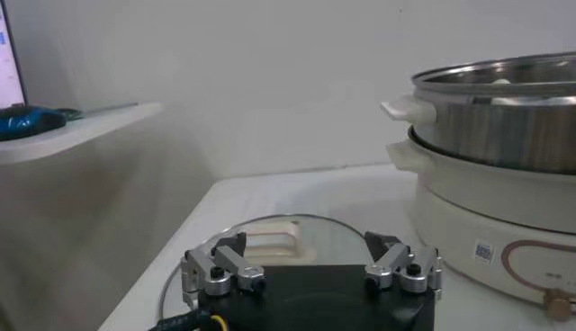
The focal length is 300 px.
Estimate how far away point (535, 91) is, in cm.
22.9
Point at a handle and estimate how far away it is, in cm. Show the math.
Pixel: (410, 110)
Opposite edges: (382, 109), (435, 109)
Size in the image = 435 - 382 = 53 px
Actual size: about 5.8 cm
Depth = focal length * actual size / size in the image = 300 * 5.8 / 53 = 32.8 cm
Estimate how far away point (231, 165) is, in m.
0.74
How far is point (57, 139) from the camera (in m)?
0.34
